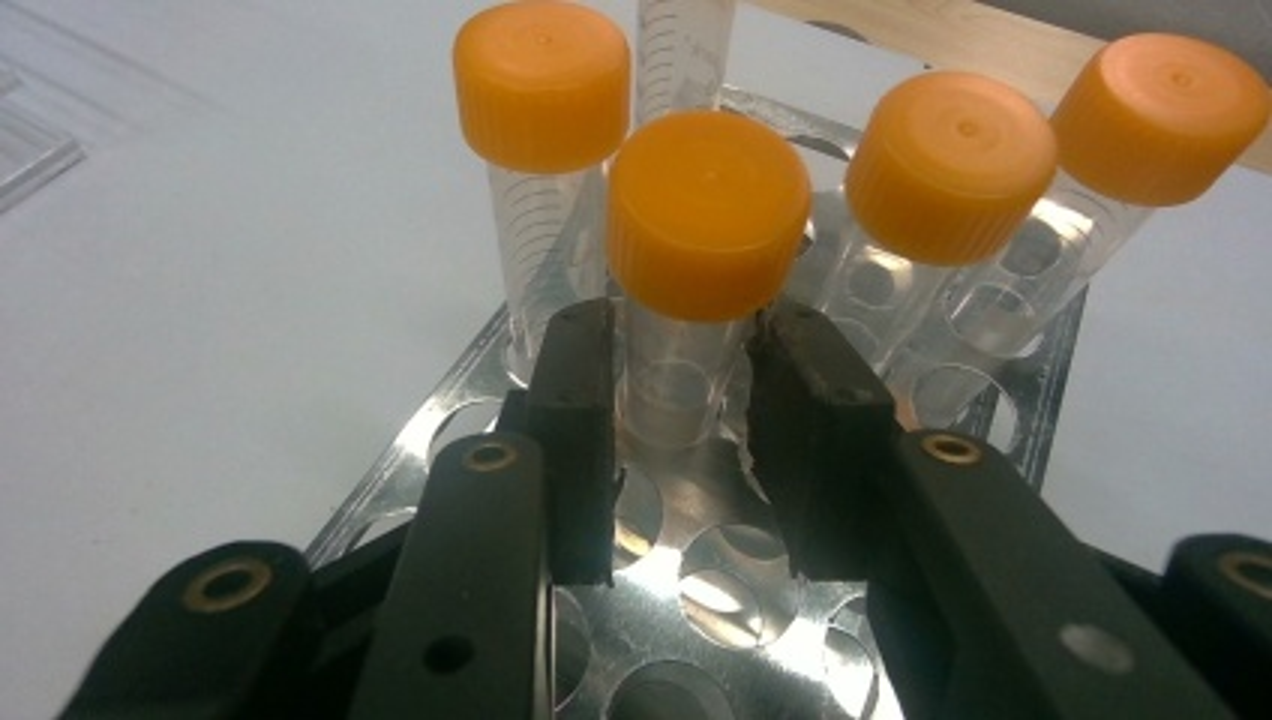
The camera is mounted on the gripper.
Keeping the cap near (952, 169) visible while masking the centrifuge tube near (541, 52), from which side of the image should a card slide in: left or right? Left.
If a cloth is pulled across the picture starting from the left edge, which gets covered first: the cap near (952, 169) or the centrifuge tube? The centrifuge tube.
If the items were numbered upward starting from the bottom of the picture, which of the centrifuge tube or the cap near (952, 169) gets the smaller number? The cap.
